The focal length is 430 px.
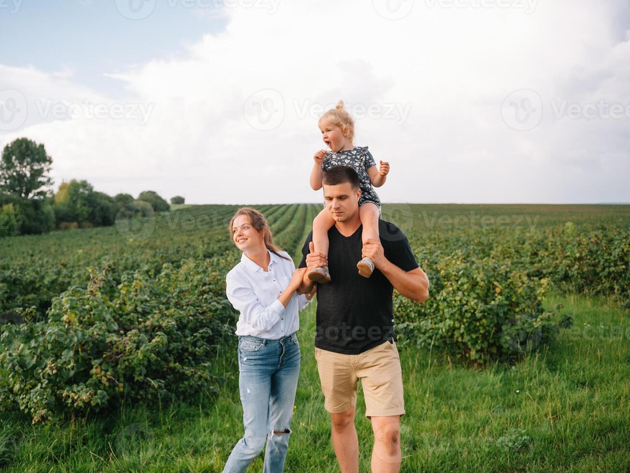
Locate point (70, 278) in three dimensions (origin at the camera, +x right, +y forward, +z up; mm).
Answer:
(-4999, 8639, -864)

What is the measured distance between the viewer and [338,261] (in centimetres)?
286

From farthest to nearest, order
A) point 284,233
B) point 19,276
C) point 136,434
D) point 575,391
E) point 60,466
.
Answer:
point 284,233, point 19,276, point 575,391, point 136,434, point 60,466

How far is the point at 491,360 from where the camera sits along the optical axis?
563 centimetres

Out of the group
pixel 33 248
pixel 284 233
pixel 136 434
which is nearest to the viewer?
pixel 136 434

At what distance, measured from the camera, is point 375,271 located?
2.80 meters

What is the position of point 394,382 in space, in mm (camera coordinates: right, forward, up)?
(485, 2668, -893)

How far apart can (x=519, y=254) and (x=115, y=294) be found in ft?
31.6

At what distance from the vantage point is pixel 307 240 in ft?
10.2

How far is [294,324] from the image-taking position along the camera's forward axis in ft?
9.50

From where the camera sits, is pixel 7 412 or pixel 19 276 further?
pixel 19 276

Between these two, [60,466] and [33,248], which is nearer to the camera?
[60,466]

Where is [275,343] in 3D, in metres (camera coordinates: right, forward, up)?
(-0.26, 2.74, -0.68)

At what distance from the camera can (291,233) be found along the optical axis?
27.0 metres

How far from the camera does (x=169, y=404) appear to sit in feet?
14.4

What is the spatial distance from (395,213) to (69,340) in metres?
33.9

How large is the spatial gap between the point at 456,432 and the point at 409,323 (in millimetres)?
1973

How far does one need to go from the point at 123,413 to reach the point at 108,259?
8472mm

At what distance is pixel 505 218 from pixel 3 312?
39.6 m

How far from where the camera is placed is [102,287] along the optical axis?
473cm

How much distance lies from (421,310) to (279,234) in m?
18.7

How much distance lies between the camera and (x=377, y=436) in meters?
2.63
